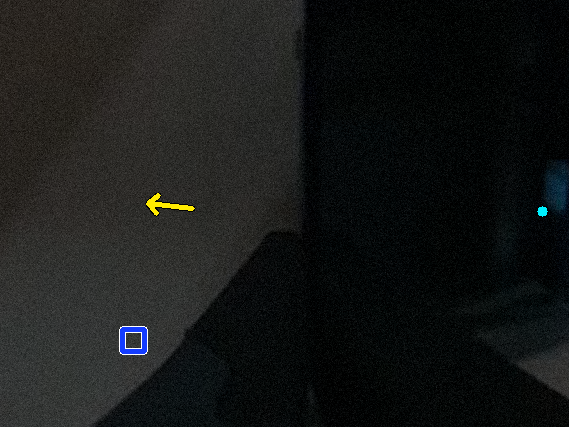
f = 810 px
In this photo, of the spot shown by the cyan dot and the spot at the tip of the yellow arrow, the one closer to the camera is the spot at the tip of the yellow arrow.
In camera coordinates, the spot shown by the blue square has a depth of 0.122 meters.
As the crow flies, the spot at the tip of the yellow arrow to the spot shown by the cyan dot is 0.070 meters.
